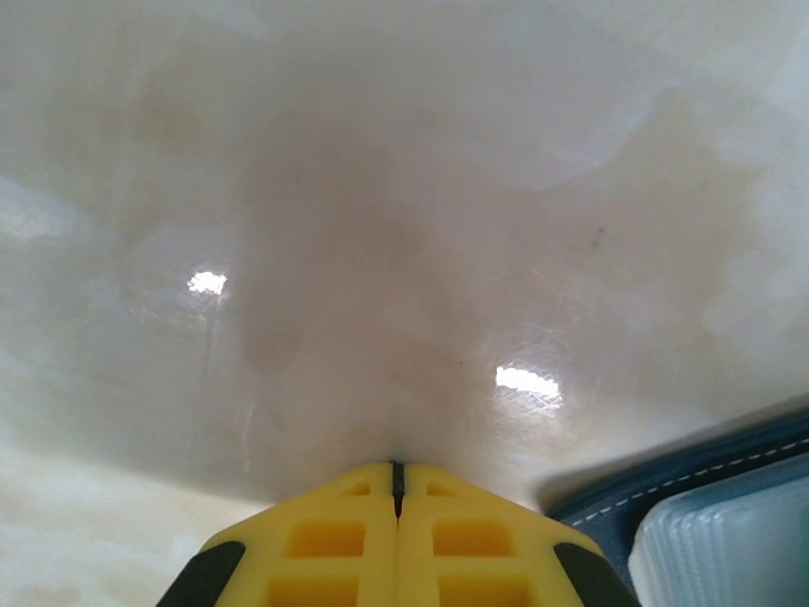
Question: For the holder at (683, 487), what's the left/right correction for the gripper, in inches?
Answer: It's 2.0 in to the right.

